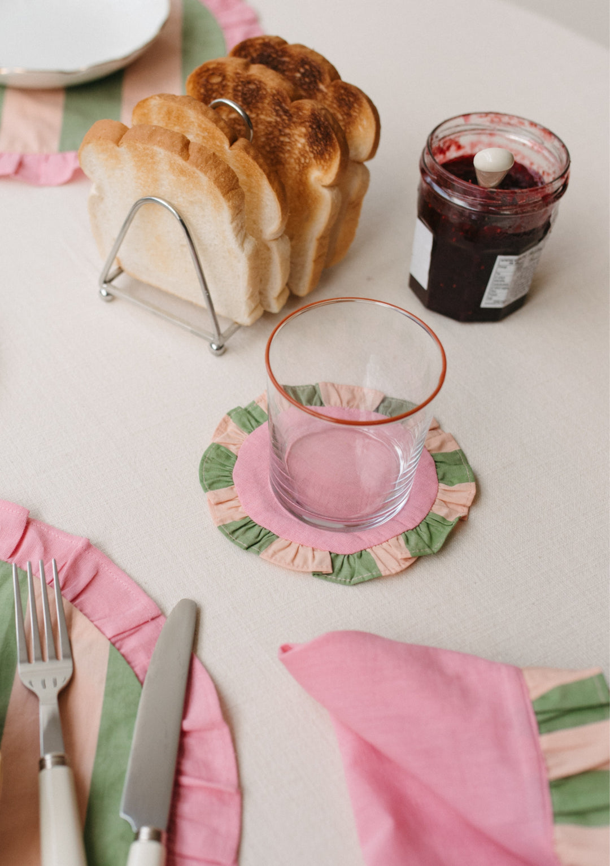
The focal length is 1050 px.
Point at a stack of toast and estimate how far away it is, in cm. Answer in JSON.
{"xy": [237, 177], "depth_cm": 48.6}
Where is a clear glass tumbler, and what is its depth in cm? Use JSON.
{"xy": [349, 409], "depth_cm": 47.0}
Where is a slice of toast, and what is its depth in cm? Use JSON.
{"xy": [286, 152], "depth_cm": 50.9}
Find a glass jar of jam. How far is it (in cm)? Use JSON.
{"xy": [480, 218], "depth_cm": 48.4}
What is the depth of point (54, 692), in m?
0.384
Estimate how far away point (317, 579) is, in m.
0.427
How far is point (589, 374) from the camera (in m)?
0.514
